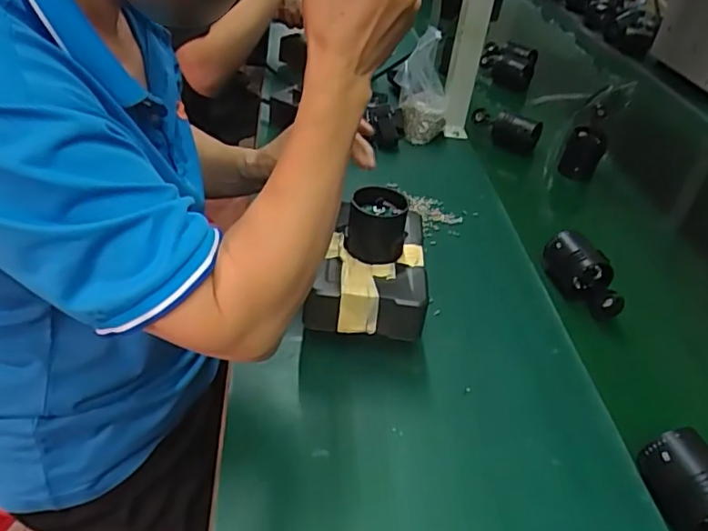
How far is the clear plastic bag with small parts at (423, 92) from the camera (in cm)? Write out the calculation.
Opposite edges: (420, 37), (427, 143)
Real span ≈ 17.0 cm
Span in the image = √((427 - 420)² + (143 - 37)²) = 106 px
Focal length ≈ 590 px
Depth = focal length × real span / span in the image = 590 × 17.0 / 106 = 94.6 cm
